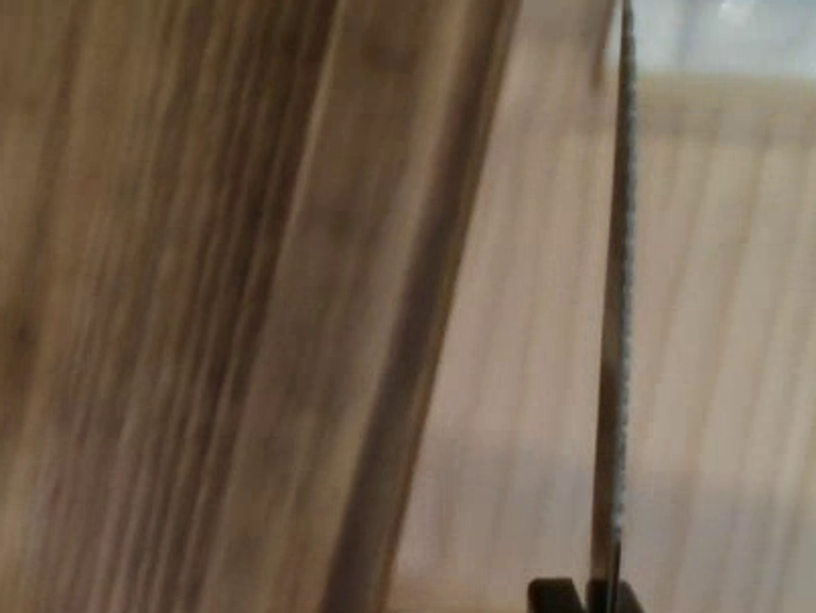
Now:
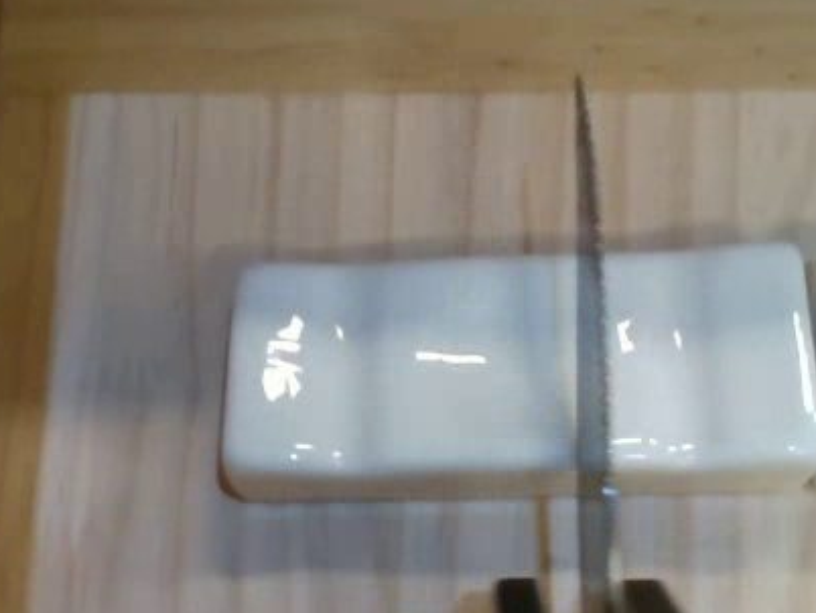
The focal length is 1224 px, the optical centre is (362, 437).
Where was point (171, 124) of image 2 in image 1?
out of view
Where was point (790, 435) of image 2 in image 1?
out of view
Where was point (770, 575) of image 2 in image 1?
out of view
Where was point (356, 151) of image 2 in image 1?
out of view
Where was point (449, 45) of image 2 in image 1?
out of view
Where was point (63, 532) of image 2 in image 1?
[499, 110]
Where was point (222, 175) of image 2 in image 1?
out of view
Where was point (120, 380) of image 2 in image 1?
[540, 31]
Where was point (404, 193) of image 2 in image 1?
out of view
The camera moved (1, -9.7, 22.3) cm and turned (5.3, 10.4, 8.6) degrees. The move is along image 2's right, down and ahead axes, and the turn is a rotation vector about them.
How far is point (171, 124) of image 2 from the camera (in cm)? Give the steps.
Same point in image 1: out of view, so can't triangulate
Depth by eye: about 25.5 cm
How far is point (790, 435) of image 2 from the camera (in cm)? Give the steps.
Same point in image 1: out of view, so can't triangulate
Depth by eye: about 21.2 cm
